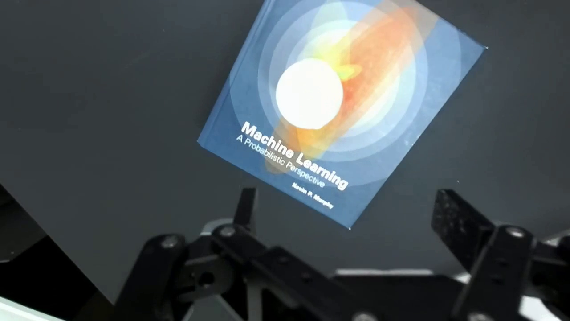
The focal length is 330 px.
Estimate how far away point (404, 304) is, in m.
0.08
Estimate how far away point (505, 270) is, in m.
0.09
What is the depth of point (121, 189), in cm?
45.5
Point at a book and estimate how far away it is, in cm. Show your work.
Pixel: (351, 68)
Endpoints: (245, 39), (419, 135)
Size in the image = √((419 − 245)² + (135 − 39)²) = 199 px
True size ≈ 20.7 cm
Distance = focal length × true size / size in the image = 330 × 20.7 / 199 = 34.3 cm
